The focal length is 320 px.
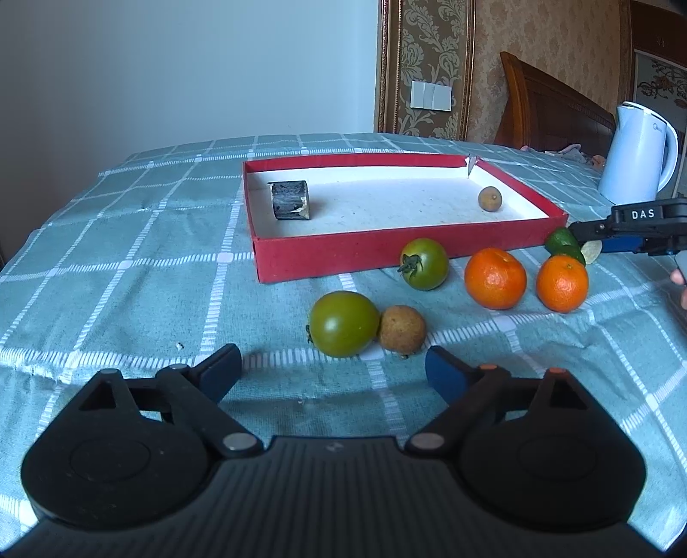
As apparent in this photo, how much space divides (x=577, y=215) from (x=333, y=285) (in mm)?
402

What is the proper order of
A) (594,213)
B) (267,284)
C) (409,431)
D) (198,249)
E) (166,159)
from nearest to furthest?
1. (409,431)
2. (267,284)
3. (198,249)
4. (594,213)
5. (166,159)

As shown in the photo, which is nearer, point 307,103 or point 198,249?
point 198,249

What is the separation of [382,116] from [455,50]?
15.57 inches

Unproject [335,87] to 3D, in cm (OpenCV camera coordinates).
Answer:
(0.6, -54.6, 84.0)

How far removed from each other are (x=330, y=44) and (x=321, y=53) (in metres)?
0.040

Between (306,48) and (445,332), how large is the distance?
0.877 meters

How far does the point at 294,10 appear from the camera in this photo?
65.9 cm

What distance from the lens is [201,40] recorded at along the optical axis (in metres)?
0.616

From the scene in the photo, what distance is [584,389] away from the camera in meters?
0.068

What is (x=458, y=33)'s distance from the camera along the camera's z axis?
2.634 ft

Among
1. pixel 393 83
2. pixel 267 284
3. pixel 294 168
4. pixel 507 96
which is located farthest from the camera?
pixel 507 96

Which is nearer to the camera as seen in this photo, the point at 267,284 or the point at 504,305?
the point at 504,305

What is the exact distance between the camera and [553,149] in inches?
47.52

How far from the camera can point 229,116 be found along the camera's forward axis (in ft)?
2.513

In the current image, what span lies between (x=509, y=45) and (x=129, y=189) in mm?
1470

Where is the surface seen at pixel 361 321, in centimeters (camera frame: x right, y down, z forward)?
(1.3, 2.4, 15.4)

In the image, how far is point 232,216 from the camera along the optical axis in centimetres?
30.5

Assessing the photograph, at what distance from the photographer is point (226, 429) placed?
0.211 ft

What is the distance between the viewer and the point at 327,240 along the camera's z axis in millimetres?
204

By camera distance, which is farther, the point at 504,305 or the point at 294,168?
the point at 294,168

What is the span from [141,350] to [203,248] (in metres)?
0.115

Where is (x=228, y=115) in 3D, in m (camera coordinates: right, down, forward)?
(-0.287, -0.423, 0.762)
